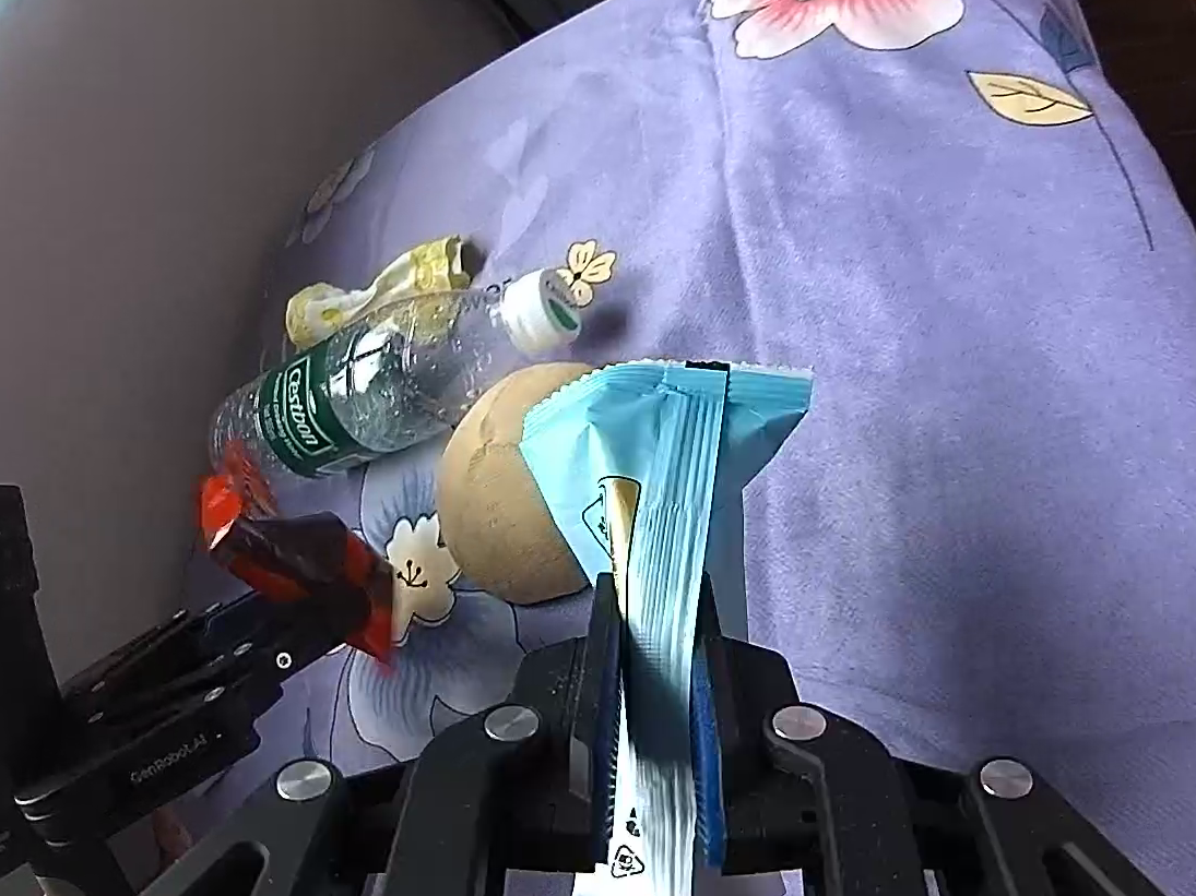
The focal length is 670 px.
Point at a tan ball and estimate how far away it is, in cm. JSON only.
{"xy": [495, 524], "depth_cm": 23.0}
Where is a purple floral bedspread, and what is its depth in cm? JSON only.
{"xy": [853, 150], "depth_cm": 24.4}
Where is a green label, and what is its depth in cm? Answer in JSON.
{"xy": [294, 416], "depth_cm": 28.7}
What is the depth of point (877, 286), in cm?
22.2
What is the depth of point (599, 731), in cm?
7.9
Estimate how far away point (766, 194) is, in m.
0.26
